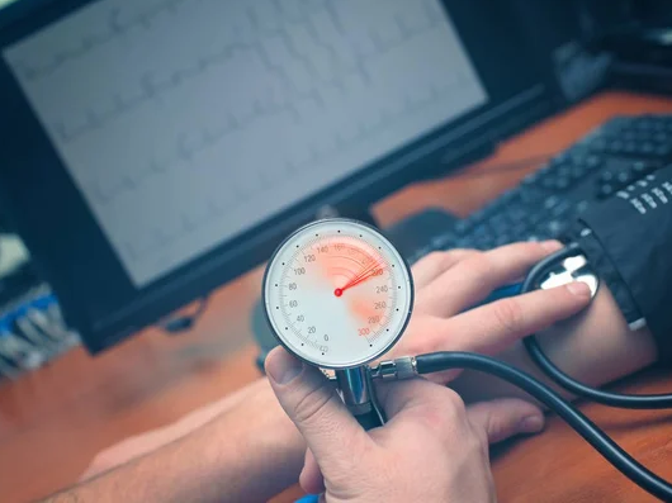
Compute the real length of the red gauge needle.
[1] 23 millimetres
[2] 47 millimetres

1

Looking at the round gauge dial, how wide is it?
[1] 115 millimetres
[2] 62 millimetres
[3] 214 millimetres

2

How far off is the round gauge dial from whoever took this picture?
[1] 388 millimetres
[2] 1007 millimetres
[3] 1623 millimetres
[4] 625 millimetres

1

